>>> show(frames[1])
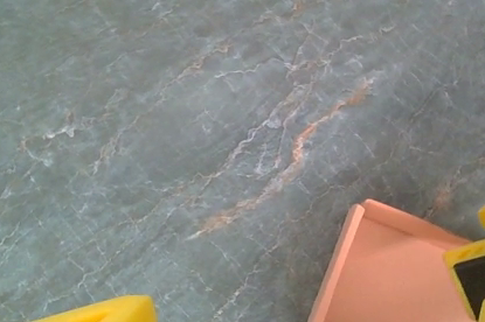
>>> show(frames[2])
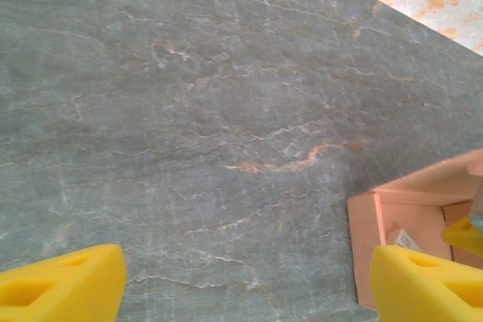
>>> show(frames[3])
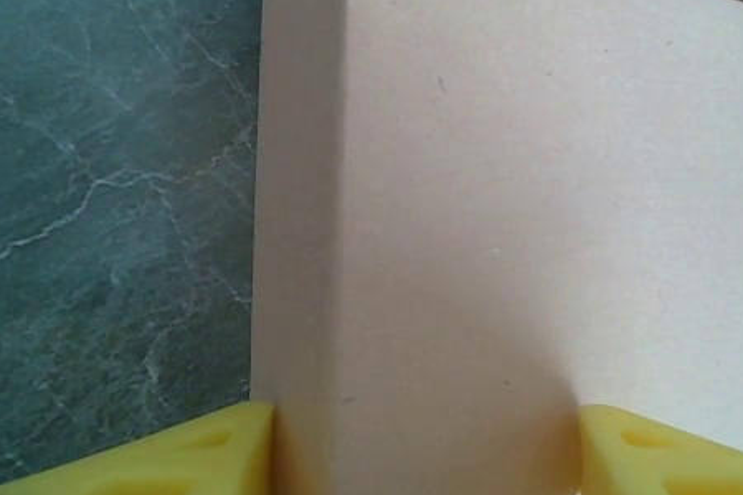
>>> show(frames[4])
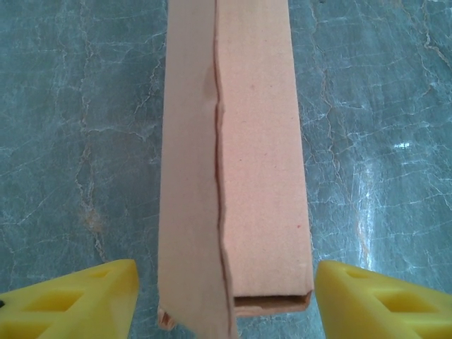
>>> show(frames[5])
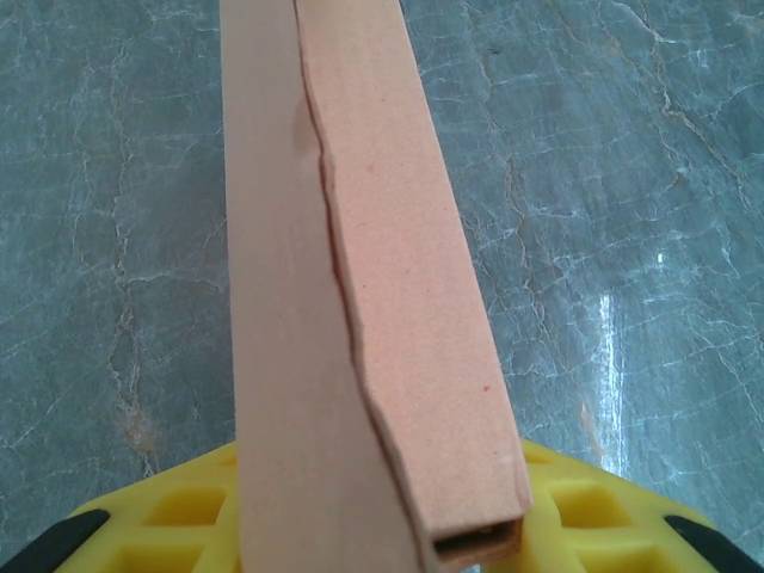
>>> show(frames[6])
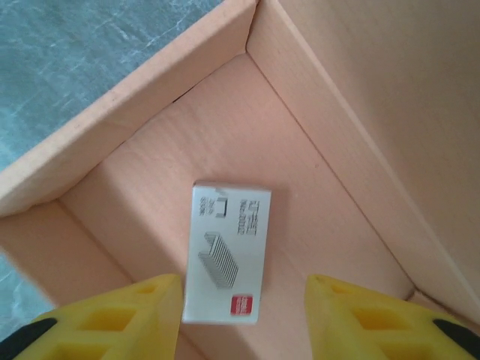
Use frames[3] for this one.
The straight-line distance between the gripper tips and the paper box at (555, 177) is 0.042 meters.
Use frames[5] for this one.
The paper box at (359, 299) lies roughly 0.044 meters from the fingertips.
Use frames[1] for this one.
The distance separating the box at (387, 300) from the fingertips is 0.243 meters.
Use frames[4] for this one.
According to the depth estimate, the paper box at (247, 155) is 0.093 meters from the camera.
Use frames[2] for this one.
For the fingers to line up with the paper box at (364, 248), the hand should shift 0.112 meters right.
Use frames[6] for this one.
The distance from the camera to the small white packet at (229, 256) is 0.115 meters.
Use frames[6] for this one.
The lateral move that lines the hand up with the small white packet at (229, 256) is 0.006 meters left.
